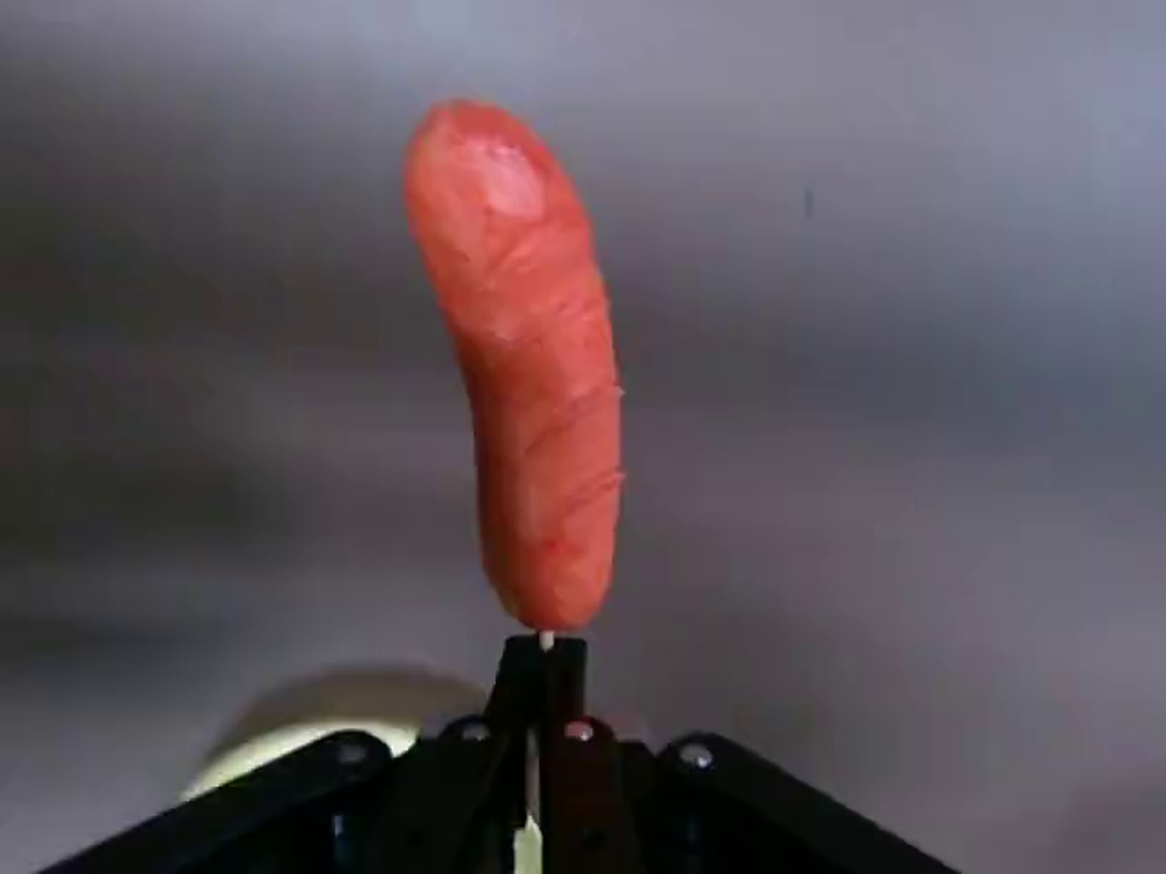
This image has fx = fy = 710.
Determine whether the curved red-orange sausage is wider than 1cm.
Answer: yep
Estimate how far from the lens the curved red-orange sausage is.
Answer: 10.9cm
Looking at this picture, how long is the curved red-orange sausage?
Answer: 8.7cm
